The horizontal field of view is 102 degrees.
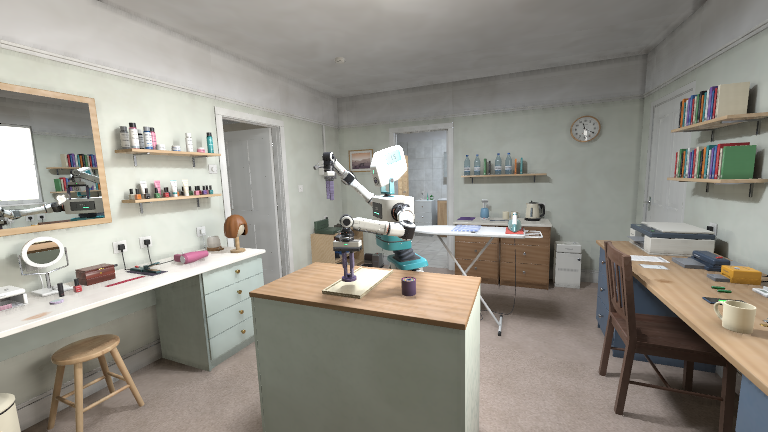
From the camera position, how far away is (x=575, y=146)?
3.758m

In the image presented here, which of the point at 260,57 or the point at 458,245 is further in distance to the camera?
the point at 458,245

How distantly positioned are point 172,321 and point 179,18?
7.497 ft

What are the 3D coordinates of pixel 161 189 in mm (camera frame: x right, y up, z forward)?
(-1767, 210, 2495)

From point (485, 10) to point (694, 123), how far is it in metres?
1.655

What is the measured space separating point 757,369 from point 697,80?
2512 mm

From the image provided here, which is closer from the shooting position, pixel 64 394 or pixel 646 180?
pixel 64 394

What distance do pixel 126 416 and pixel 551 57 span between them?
15.474ft

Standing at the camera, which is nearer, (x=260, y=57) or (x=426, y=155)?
(x=260, y=57)

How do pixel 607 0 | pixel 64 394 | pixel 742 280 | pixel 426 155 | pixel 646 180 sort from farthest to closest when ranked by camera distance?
pixel 426 155 → pixel 646 180 → pixel 607 0 → pixel 64 394 → pixel 742 280

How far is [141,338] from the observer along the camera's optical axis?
7.816ft

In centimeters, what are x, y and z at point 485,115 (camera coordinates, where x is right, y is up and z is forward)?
(132.3, 131.0, 409.7)

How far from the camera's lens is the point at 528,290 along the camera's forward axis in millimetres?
3672

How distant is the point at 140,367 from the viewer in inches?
93.05

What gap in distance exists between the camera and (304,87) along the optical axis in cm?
414.0

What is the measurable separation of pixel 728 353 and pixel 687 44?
9.219ft

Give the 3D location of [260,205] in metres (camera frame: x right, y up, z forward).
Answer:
(-1.540, 0.131, 3.919)

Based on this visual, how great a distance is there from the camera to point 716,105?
1.909m

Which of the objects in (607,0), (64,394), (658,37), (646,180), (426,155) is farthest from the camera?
(426,155)

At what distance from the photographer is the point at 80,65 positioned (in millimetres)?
2009

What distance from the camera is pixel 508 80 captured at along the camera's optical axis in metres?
3.941

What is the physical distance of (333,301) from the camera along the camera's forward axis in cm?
136.3

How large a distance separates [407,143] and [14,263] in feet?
21.156
